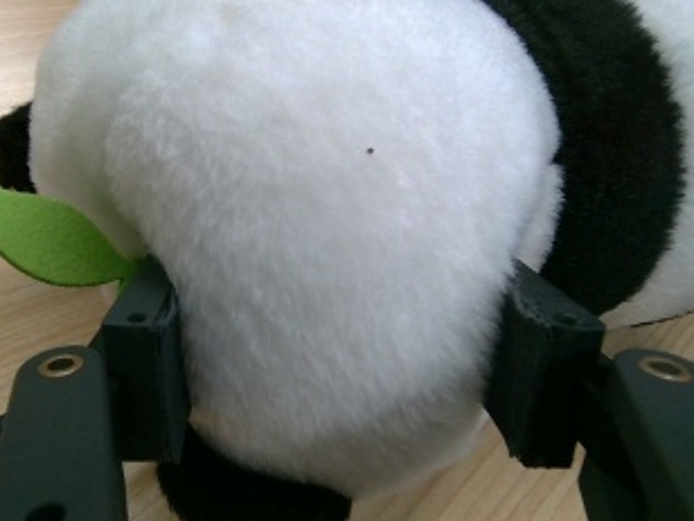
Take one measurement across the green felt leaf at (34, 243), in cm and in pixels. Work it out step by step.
Physical size: about 1.8 cm
Endpoints: (22, 268), (55, 202)
Size in pixels = sqrt((55 - 22)^2 + (268 - 202)^2) = 74 px
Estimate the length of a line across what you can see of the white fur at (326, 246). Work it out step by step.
Physical size: about 9.6 cm
Endpoints: (118, 246), (546, 246)
Size in pixels = 546 - 118 = 428 px
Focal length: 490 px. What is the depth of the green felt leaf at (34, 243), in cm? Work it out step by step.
Distance from the camera = focal length * physical size / size in pixels = 490 * 1.8 / 74 = 11.9 cm
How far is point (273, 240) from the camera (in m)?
0.091
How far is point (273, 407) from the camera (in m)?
0.095
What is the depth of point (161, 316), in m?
0.079
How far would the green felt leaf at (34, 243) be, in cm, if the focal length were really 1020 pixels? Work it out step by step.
Distance from the camera = focal length * physical size / size in pixels = 1020 * 1.8 / 74 = 24.8 cm
